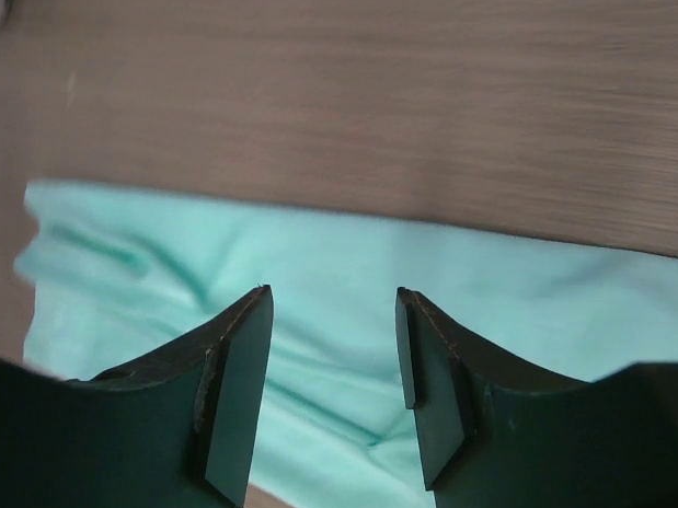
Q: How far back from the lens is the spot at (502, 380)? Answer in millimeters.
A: 71 mm
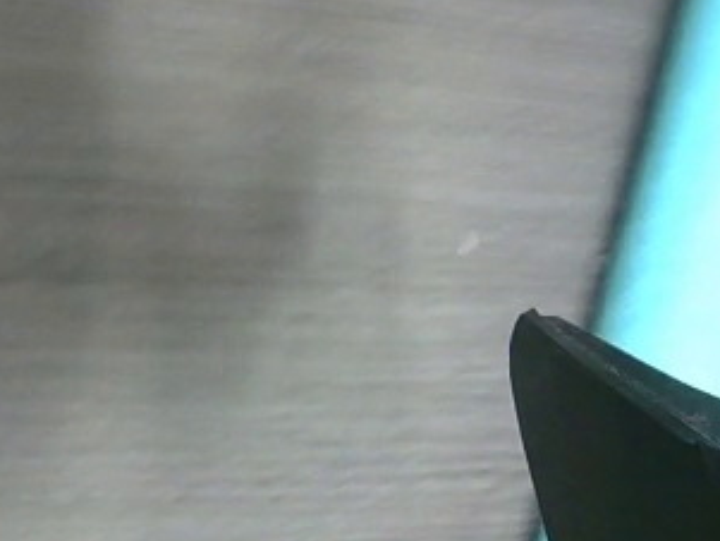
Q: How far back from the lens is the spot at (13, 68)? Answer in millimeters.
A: 169 mm
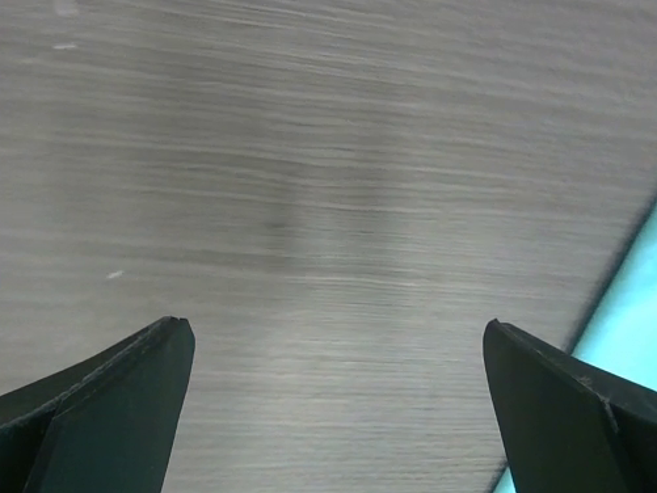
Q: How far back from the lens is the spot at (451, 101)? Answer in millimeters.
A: 254 mm
